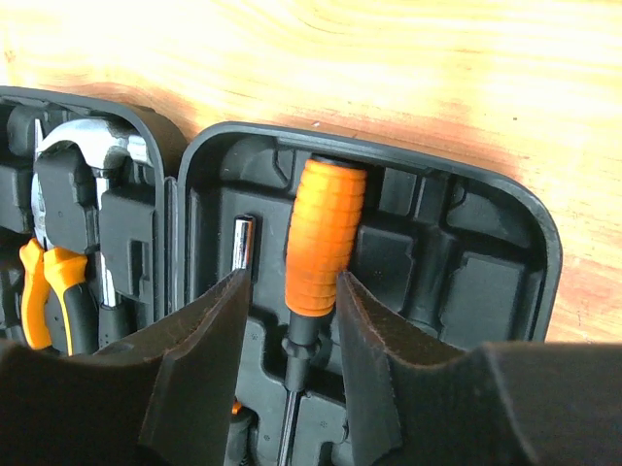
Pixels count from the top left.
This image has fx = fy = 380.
<question>Measuring x from the photo's centre, increasing to the left, is the tool case at pixel (459,248)'s horizontal error negative or positive?
[1] positive [2] negative</question>
<answer>2</answer>
<question>If the robot turned its wrist camera as little as possible so that the tool case at pixel (459,248) ended up dead centre, would it turn left or right?
[1] left [2] right</question>
<answer>2</answer>
